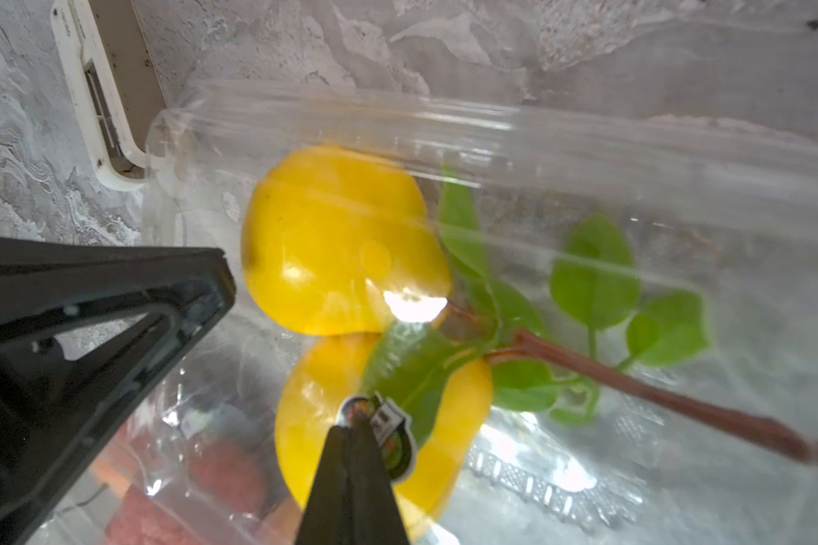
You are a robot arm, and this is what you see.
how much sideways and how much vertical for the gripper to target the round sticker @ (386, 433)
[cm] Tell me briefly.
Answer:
Move 0.7 centimeters to the right and 0.5 centimeters up.
